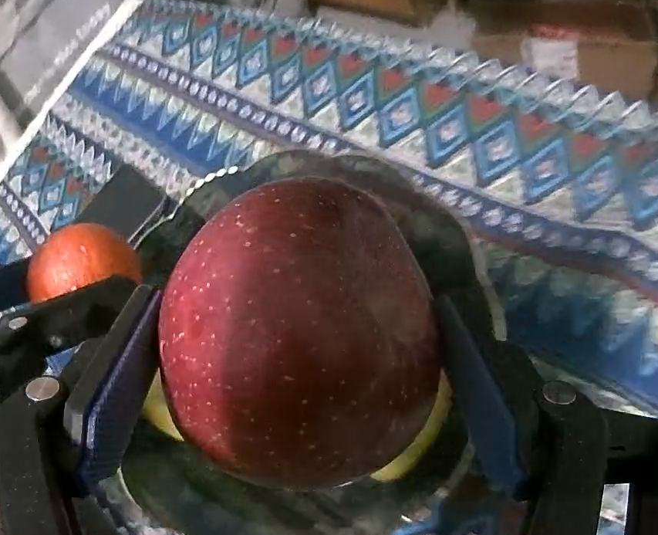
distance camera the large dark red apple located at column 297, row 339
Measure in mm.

82 mm

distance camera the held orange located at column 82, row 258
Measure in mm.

156 mm

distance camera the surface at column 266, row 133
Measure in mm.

362 mm

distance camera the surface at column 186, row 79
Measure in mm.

404 mm

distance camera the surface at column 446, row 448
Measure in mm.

204 mm

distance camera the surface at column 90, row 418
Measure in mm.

72 mm

